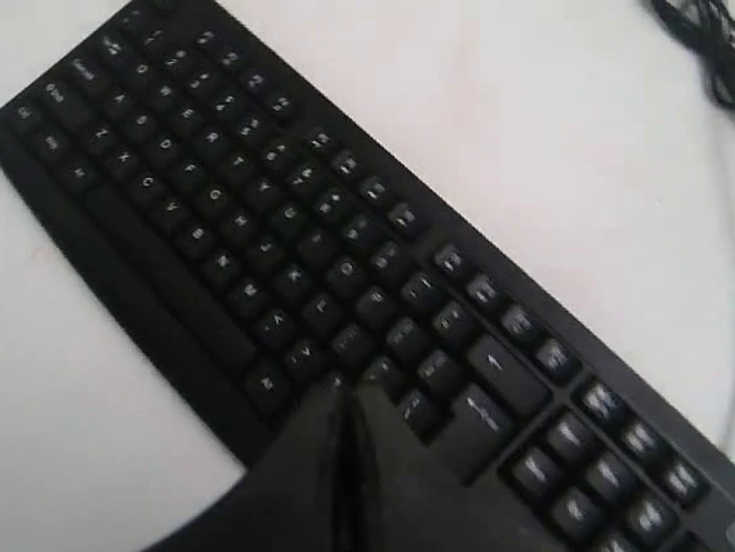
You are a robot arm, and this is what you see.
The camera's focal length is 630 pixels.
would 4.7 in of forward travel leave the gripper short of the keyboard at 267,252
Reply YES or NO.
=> YES.
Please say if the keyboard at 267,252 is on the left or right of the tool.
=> left
